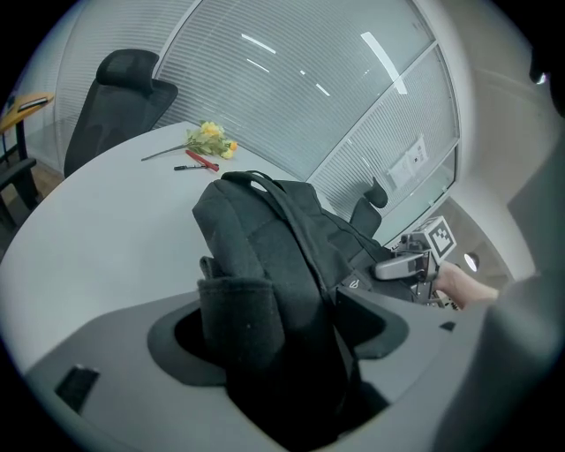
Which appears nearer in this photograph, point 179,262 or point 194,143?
point 179,262

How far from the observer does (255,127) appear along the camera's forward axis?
60.0 cm

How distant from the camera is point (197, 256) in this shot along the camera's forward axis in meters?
0.181

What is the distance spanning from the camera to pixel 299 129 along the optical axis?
2.102 feet

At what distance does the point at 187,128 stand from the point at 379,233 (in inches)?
84.09

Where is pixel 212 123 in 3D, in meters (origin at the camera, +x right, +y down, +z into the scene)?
(-0.239, -0.343, 0.346)

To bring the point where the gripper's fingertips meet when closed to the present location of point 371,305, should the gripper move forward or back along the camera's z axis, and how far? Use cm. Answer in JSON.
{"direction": "back", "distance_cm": 4.0}

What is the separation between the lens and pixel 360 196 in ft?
3.429

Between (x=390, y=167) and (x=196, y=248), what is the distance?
4.371 ft

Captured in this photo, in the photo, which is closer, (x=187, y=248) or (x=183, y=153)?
(x=187, y=248)

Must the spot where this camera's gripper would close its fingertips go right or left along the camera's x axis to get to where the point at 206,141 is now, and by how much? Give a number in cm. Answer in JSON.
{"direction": "left", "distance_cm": 25.4}

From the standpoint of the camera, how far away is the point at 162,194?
201 mm

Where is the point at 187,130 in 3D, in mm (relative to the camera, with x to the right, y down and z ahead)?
(-311, -308, 317)

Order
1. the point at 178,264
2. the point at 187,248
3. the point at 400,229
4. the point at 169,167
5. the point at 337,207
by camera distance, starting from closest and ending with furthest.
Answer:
the point at 178,264 → the point at 187,248 → the point at 169,167 → the point at 337,207 → the point at 400,229

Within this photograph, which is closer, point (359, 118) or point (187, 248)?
point (187, 248)

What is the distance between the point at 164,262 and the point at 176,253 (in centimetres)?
2.1

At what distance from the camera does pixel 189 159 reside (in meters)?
0.313

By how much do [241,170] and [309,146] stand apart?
48.9 cm

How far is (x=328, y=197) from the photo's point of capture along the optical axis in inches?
39.53

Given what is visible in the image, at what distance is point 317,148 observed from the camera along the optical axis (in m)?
0.733

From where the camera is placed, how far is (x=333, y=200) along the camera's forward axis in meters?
1.034

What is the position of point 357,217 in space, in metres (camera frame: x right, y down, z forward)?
(0.520, -0.057, 0.865)

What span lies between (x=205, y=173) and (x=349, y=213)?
3.883 ft

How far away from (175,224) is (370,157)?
1131 mm

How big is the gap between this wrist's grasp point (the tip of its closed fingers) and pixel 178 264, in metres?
0.164

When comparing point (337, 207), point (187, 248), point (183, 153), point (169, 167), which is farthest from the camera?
point (337, 207)

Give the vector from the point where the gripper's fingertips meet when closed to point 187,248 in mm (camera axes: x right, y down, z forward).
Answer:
(-158, -18, 69)
